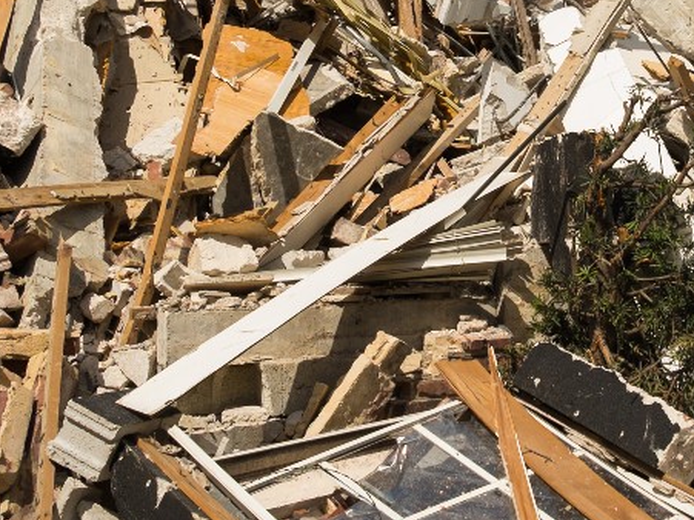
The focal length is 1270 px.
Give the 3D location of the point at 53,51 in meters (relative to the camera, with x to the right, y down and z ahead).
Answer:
(-1.67, -1.22, 7.79)

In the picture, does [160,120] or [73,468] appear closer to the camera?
[73,468]

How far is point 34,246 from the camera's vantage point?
22.8 feet

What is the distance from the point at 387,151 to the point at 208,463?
2382 mm

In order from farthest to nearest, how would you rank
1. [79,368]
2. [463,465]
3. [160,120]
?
[160,120] → [79,368] → [463,465]

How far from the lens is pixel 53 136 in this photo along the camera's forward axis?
741 cm

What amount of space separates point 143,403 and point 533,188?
2109 mm

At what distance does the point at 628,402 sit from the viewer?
5.24 metres

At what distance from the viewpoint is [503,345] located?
5969 mm

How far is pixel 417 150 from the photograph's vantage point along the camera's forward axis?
7.50 meters

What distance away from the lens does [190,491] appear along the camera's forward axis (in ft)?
16.3

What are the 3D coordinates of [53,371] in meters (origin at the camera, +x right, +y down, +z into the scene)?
(-1.23, 0.47, 5.83)

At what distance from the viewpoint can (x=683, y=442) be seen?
5.13m

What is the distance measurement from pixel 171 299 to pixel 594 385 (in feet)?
6.70

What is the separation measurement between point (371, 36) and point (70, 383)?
3.37m

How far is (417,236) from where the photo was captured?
5978 millimetres

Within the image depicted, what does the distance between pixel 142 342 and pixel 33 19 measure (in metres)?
2.65

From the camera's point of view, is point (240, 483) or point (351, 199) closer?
point (240, 483)

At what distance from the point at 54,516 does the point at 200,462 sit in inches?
27.5

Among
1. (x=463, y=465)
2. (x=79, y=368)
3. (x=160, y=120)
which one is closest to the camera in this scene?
(x=463, y=465)

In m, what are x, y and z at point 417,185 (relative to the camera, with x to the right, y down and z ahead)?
(0.40, -0.41, 7.10)

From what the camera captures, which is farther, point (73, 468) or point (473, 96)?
point (473, 96)

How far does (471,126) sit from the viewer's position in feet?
25.2
